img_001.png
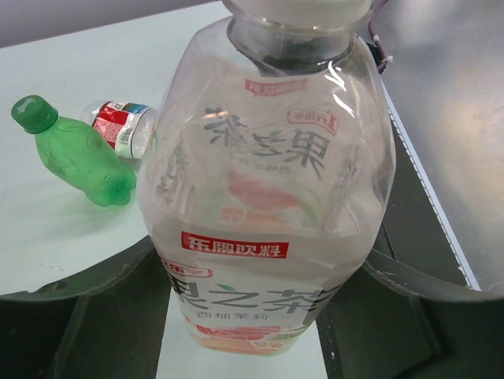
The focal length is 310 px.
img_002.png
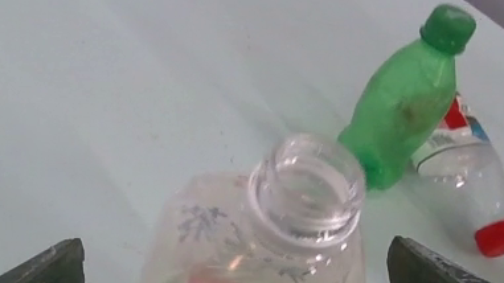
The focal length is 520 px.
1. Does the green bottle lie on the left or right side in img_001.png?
Left.
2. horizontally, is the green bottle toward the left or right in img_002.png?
Right.
